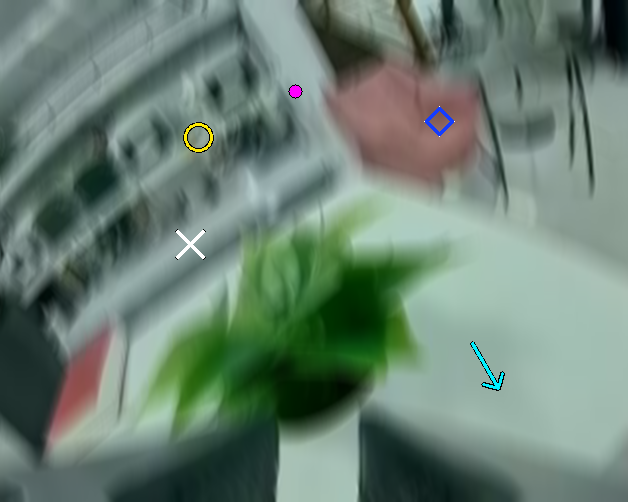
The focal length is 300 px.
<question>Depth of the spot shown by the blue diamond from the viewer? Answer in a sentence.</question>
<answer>Relative to the camera, the spot shown by the blue diamond sits at a depth of 1.58 m.</answer>
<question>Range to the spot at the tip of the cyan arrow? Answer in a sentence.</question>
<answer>In this image, the depth of the spot at the tip of the cyan arrow is roughly 0.19 m.</answer>
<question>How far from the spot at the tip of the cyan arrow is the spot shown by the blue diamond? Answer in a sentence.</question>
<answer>Going straight from the spot shown by the blue diamond to the spot at the tip of the cyan arrow covers 1.73 m.</answer>
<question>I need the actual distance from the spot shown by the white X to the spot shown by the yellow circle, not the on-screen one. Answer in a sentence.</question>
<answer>The direct distance between the spot shown by the white X and the spot shown by the yellow circle works out to 0.58 m.</answer>
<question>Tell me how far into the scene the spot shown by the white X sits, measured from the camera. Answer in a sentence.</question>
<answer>In camera coordinates, the spot shown by the white X has a depth of 1.54 m.</answer>
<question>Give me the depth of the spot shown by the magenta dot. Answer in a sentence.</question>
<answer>Along the camera's viewing axis, the spot shown by the magenta dot is 1.65 m out.</answer>
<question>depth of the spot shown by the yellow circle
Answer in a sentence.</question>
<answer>From where the picture was taken, the spot shown by the yellow circle is about 1.22 m away.</answer>
